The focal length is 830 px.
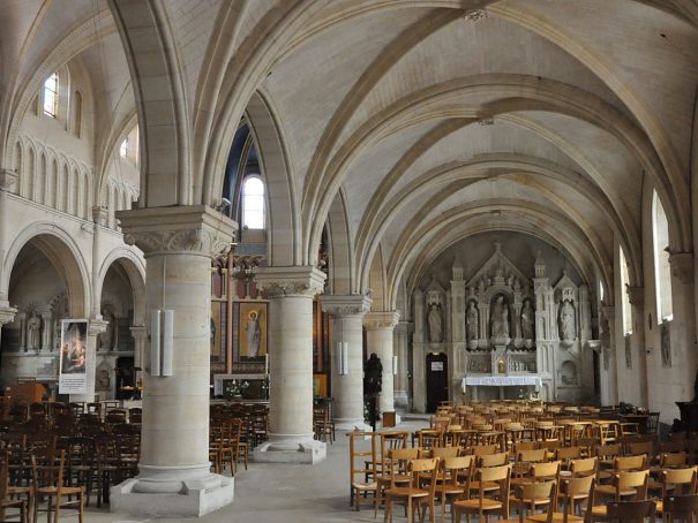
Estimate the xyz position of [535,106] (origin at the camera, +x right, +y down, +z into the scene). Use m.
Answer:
(4.49, -3.72, 19.85)

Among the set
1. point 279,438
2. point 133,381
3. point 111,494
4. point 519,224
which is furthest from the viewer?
point 519,224

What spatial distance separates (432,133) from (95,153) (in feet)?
37.0

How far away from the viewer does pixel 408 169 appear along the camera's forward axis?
24251mm

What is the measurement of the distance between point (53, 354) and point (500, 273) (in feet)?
65.9

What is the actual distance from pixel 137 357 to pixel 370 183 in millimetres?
13254

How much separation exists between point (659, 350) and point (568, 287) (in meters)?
18.0

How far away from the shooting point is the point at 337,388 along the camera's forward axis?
23.3 metres

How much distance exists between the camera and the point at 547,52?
56.6ft

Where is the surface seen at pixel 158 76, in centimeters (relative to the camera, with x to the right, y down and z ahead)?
(-252, -245, 1094)

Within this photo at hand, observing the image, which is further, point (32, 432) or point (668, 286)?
point (668, 286)

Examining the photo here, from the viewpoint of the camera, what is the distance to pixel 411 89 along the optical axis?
18.7 meters

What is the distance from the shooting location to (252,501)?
11226 mm

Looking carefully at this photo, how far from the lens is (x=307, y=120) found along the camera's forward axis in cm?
1698

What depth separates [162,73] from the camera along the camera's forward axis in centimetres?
1090

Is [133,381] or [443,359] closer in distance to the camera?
[133,381]

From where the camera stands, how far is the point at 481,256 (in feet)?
132

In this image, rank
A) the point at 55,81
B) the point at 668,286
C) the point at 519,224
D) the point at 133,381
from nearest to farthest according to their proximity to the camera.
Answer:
1. the point at 668,286
2. the point at 55,81
3. the point at 133,381
4. the point at 519,224

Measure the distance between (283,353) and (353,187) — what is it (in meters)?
8.16

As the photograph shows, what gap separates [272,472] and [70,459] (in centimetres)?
404

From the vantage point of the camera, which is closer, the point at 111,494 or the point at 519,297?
the point at 111,494

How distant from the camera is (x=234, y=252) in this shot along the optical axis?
117ft

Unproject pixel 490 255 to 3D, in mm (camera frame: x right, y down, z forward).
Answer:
(6859, -307, 39974)
